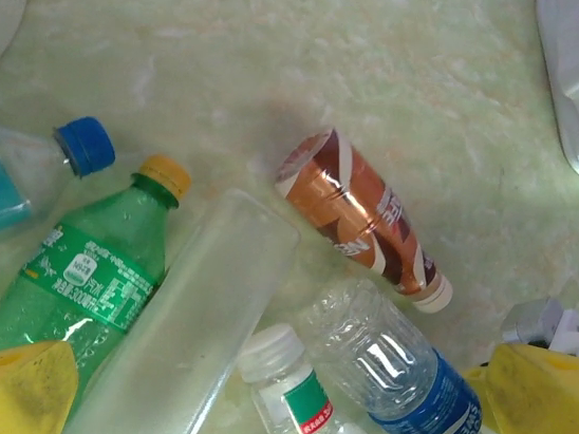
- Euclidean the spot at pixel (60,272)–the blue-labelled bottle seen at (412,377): 0.209 m
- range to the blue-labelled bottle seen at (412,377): 0.260 m
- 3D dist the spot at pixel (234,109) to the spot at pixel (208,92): 0.022 m
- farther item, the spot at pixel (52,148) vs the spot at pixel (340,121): the spot at pixel (340,121)
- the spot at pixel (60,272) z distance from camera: 0.188 m
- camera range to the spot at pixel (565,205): 0.462 m
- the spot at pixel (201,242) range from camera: 0.226 m
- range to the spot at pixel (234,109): 0.309 m
